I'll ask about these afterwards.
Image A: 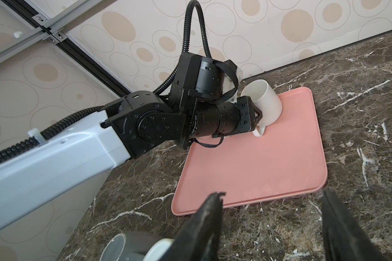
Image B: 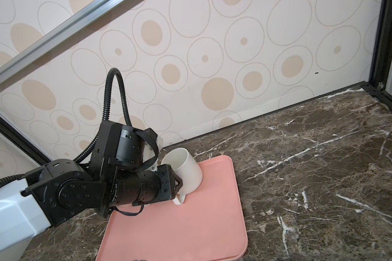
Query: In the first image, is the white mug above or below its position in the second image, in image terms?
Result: above
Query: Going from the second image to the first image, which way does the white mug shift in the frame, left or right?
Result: right
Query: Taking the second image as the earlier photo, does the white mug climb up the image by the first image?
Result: yes
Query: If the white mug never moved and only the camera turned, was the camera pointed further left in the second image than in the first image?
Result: no
